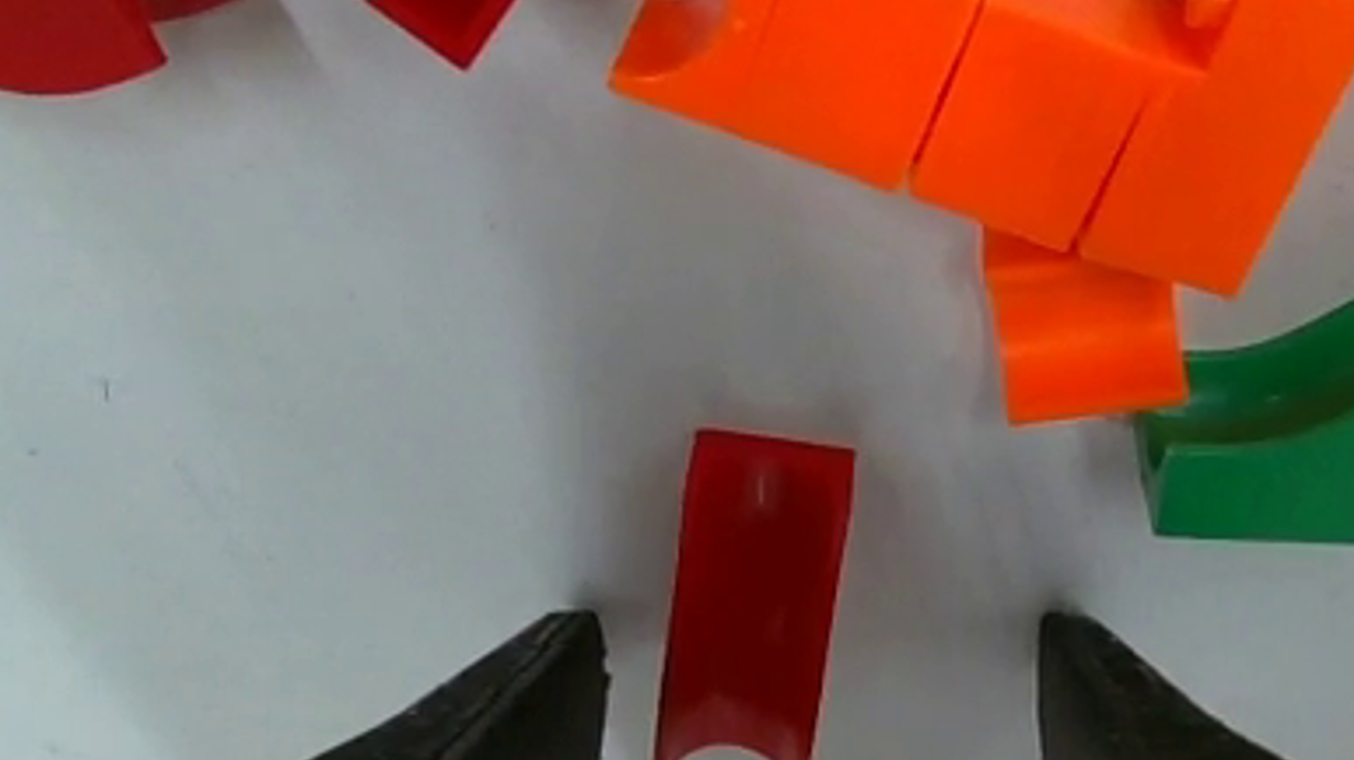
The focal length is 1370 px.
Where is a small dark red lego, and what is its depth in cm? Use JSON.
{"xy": [757, 611], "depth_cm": 14.1}
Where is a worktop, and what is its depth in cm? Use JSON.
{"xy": [155, 443], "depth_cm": 13.7}
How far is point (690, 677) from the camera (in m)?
0.15
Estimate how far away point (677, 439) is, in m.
0.13
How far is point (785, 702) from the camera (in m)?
0.15
